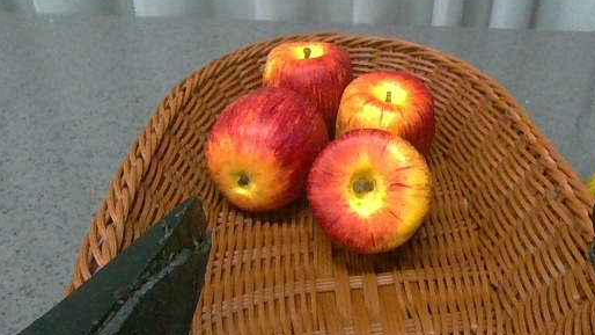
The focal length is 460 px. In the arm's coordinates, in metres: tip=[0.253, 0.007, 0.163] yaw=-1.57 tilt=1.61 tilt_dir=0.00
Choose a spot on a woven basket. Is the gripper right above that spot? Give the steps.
Woven basket: pixel (490, 291)
Where the gripper would land: below the image
Gap right in the image ≈ 0.072 m
Gap up in the image ≈ 0.092 m
Image right, in the arm's axes = (cos(yaw), sin(yaw)) = (cos(-1.57), sin(-1.57)) = (0.001, -1.000)
Image up, in the arm's axes = (-sin(yaw), cos(yaw)) = (1.000, 0.001)
Move = gap right * image right + gap up * image up = 0.072 * (0.001, -1.000) + 0.092 * (1.000, 0.001) = (0.092, -0.072) m
New position = tip + move = (0.253, 0.007) + (0.092, -0.072) = (0.345, -0.065) m
Length of the move = sqrt(0.092^2 + (-0.072)^2) = 0.117 m
Lined up (within 0.02 m)? 0.117 >= 0.02, so no
